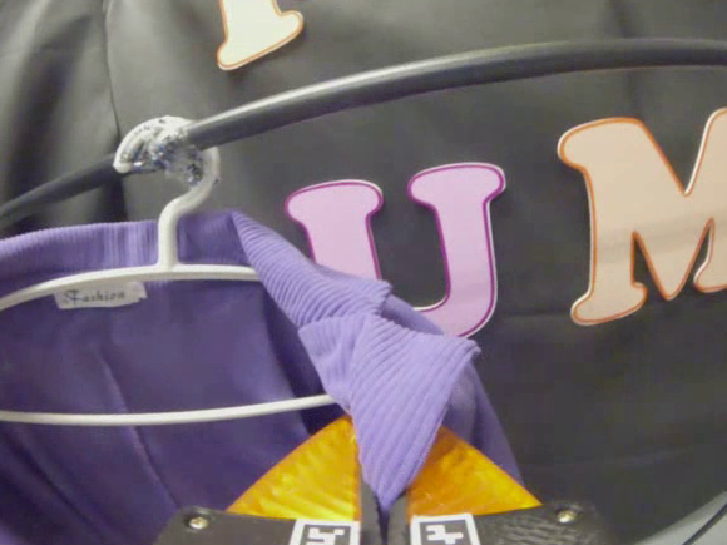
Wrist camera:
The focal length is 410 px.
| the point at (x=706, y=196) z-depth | 38 centimetres |
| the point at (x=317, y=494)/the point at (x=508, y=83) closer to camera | the point at (x=317, y=494) |
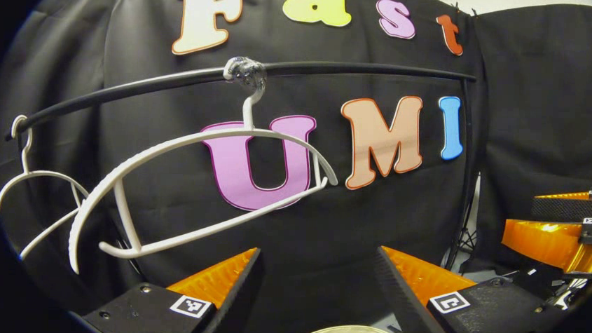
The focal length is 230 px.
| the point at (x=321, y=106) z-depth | 58 centimetres |
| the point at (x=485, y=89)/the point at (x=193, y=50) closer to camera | the point at (x=193, y=50) |
